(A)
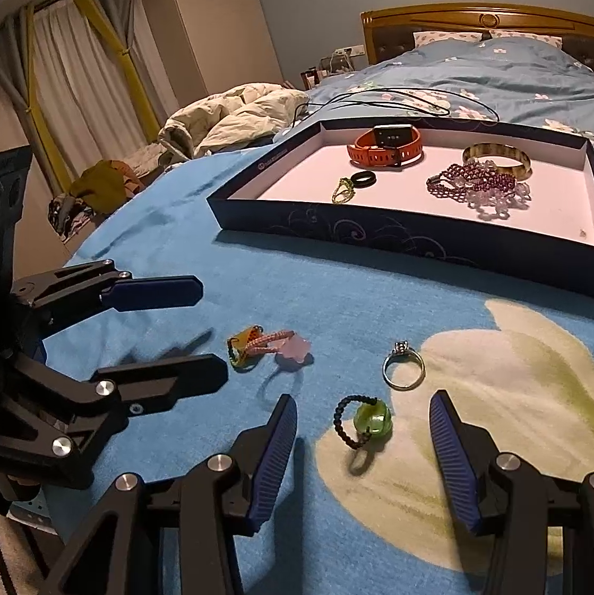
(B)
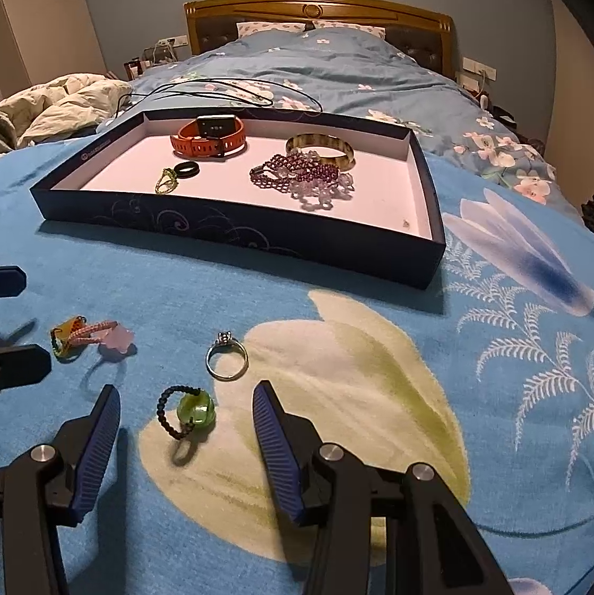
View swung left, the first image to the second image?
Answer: no
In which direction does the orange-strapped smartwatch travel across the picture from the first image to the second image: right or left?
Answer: left
